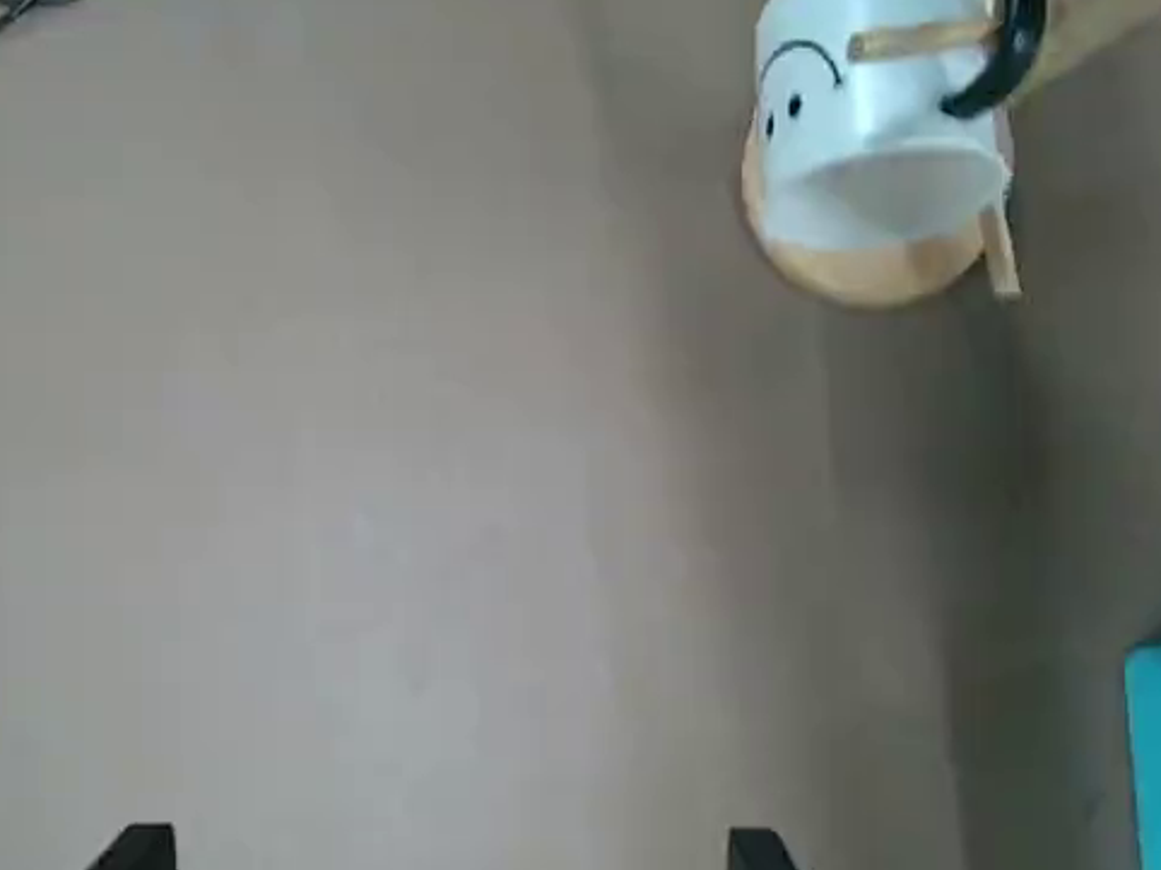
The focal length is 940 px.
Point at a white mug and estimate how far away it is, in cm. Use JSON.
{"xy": [875, 155], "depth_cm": 33.8}
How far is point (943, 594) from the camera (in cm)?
56.8
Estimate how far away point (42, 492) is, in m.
0.590
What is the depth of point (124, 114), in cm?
55.6
